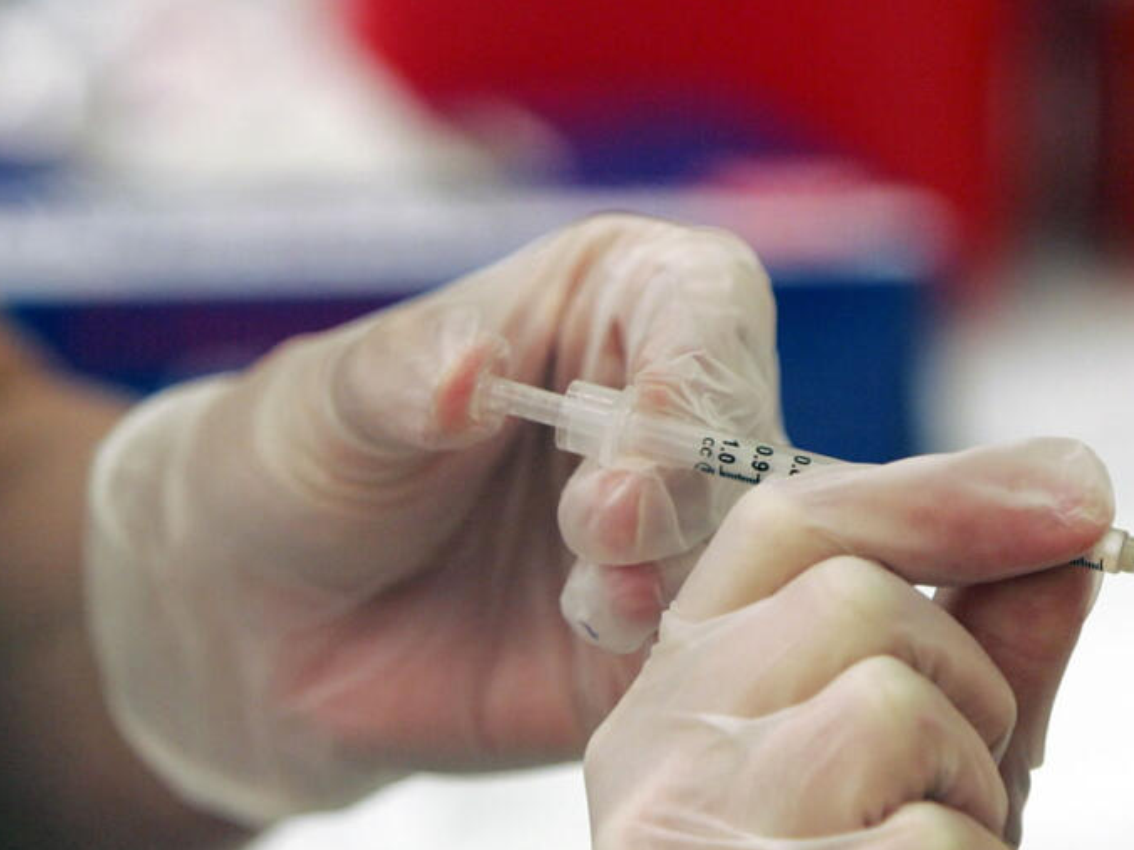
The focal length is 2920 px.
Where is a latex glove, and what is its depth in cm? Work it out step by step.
Position in the image: (413, 525)
Edge pixels: (118, 716), (765, 297)
Apparent span = sqrt((765 - 118)^2 + (716 - 297)^2) = 771 px
Real span ≈ 11.8 cm
Depth = focal length * real span / apparent span = 2920 * 11.8 / 771 = 44.7 cm
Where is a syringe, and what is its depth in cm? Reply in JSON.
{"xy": [745, 461], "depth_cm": 37.7}
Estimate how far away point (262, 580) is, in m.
0.459
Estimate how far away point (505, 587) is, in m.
0.455
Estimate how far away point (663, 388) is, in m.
0.379
